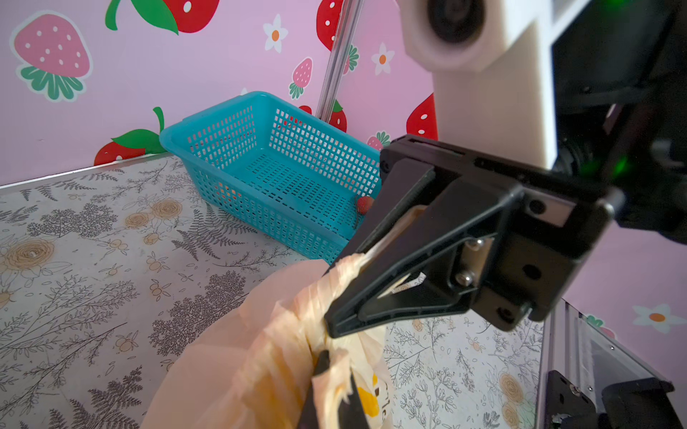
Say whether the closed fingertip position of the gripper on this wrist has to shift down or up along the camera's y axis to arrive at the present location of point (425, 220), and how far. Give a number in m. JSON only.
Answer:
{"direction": "up", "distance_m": 0.053}

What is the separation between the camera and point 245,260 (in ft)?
1.198

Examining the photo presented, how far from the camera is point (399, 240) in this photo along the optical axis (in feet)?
0.318

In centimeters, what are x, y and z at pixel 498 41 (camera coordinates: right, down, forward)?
(4.6, -4.9, 6.7)

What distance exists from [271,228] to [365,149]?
24.6 centimetres

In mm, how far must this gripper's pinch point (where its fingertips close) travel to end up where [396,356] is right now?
294

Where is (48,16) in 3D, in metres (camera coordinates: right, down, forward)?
(-0.340, -0.235, 0.286)

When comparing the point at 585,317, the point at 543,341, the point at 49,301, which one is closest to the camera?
the point at 49,301

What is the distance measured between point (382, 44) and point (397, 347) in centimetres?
62.1

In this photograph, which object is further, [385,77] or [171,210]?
[385,77]

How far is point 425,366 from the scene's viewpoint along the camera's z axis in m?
0.349

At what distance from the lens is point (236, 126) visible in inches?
17.76

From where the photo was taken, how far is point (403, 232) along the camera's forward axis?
0.322 feet

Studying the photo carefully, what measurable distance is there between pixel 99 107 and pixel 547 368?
0.837 meters

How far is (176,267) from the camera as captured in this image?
32.9cm

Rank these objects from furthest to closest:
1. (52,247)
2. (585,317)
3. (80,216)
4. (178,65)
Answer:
1. (585,317)
2. (178,65)
3. (80,216)
4. (52,247)

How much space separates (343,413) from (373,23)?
722 mm

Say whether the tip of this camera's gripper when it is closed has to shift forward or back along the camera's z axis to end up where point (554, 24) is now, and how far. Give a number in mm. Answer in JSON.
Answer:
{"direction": "back", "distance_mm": 23}

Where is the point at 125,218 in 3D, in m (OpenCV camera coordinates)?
(-0.302, -0.010, 0.349)

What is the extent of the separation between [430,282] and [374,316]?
0.131 ft

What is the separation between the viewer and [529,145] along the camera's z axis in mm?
95

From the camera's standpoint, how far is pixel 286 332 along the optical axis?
0.087 metres

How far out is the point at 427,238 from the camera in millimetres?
93

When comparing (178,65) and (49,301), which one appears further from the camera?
(178,65)

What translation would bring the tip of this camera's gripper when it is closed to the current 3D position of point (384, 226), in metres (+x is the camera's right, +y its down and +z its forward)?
(0.023, -0.051, 0.011)

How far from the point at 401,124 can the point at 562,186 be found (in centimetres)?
58.8

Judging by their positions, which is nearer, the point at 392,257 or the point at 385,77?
the point at 392,257
